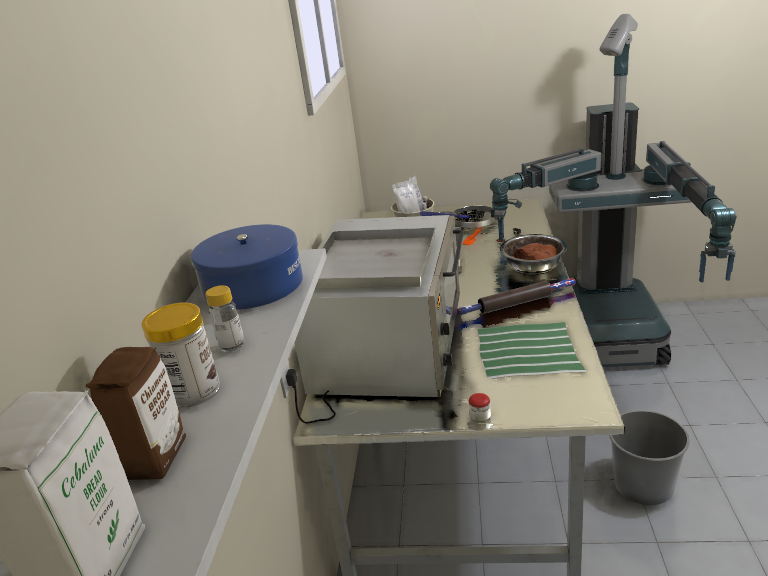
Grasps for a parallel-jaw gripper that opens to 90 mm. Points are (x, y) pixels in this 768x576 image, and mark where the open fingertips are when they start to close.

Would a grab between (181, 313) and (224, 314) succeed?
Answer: No

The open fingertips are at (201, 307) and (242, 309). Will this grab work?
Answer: Yes

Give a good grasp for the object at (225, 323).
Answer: [[203, 313], [241, 303]]

